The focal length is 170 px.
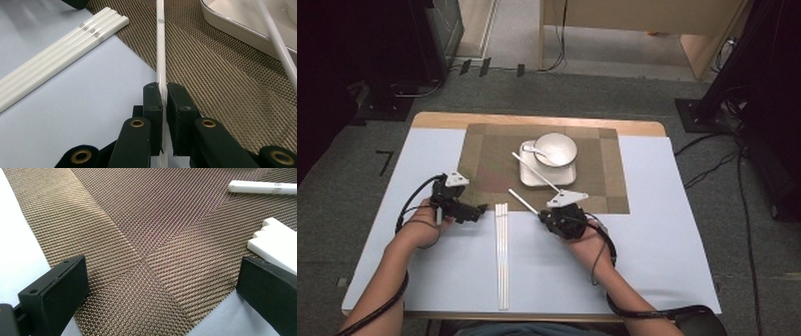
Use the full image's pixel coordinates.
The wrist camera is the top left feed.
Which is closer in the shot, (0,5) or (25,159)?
(25,159)

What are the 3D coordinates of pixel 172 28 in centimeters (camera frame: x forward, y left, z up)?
(15.7, -2.2, 5.2)

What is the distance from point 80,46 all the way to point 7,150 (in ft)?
0.291

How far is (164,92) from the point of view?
10.0 cm

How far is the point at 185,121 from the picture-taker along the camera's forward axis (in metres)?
0.072

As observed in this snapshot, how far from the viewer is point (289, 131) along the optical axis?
10.4cm

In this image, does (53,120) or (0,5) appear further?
(0,5)

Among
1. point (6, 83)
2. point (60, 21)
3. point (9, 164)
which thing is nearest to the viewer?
point (9, 164)

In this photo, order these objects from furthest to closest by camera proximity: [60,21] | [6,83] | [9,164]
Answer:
[60,21] → [6,83] → [9,164]

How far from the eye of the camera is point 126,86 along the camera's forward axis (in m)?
0.128

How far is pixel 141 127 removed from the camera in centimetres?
6.6

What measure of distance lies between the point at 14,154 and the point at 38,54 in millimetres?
79

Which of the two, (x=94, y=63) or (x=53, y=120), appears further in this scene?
(x=94, y=63)

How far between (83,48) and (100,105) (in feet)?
0.176

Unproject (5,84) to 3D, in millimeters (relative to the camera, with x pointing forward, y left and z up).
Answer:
(129, 111, 0)

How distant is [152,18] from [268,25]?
9.7cm

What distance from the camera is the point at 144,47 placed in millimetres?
146

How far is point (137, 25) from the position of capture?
16.1 centimetres

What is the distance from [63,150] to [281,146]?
135 mm

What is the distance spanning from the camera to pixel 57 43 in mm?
146

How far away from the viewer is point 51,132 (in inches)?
4.44

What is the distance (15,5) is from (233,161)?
25.1 cm

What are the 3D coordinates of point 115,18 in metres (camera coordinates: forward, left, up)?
(0.157, 0.030, 0.060)
